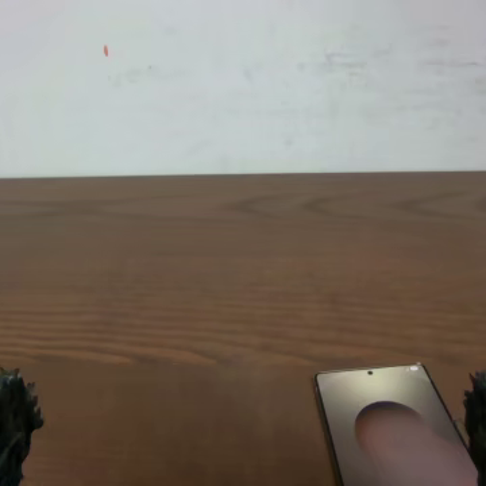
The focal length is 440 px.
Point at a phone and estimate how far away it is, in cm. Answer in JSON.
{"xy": [394, 440], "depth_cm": 26.4}
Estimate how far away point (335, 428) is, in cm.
27.1
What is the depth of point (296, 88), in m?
0.551
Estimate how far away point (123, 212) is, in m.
0.532
